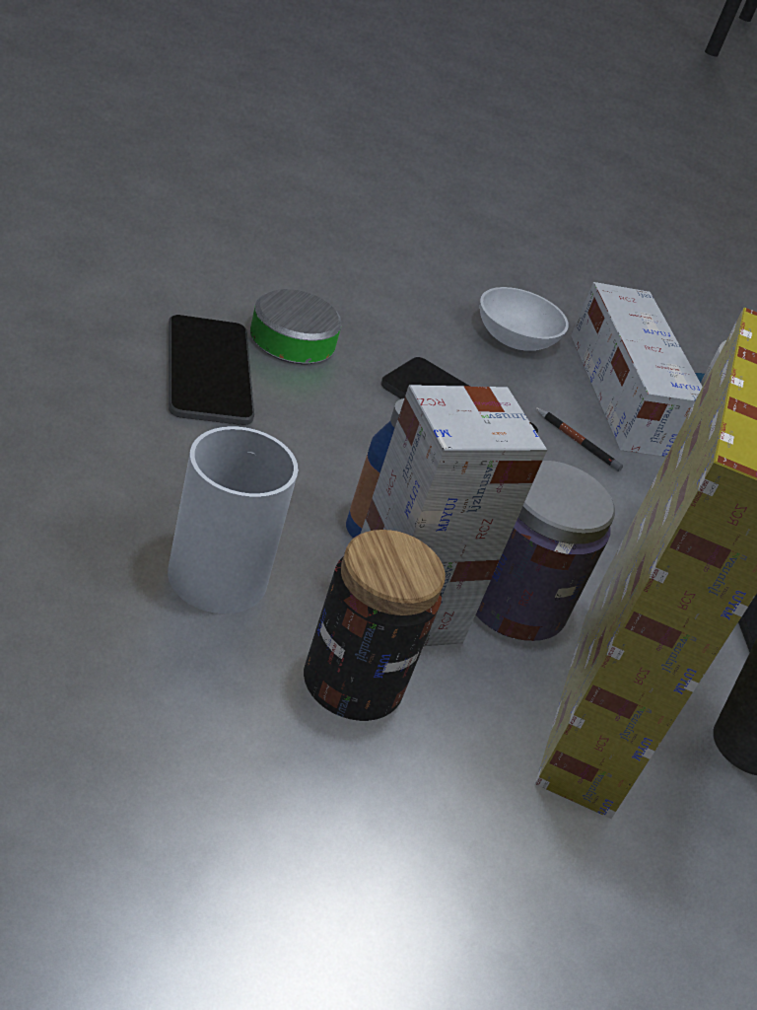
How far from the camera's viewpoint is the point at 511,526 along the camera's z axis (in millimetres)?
805

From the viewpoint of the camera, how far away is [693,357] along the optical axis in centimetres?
132.5

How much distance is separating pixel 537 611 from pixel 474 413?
0.181 metres

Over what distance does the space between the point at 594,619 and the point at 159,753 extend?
0.331 metres

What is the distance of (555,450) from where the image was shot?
1.112 m

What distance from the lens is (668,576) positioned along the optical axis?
26.21 inches

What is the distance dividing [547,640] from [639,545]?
0.153 meters

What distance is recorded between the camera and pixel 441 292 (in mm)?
1291

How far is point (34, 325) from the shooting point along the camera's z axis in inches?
41.41

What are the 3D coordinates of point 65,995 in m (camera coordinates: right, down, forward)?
(-0.164, 0.257, 0.610)

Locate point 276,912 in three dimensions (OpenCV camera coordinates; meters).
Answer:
(-0.059, 0.237, 0.675)

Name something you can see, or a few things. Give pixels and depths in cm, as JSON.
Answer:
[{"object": "can", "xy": [295, 326], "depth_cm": 109.5}, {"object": "box", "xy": [635, 368], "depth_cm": 112.7}]

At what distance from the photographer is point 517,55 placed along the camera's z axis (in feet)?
6.562

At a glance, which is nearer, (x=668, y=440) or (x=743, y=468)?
(x=743, y=468)

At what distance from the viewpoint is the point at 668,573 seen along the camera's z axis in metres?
0.664

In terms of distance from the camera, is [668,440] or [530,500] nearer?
[530,500]

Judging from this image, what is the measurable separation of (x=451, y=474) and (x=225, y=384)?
357 millimetres

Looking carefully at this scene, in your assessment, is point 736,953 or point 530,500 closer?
point 736,953
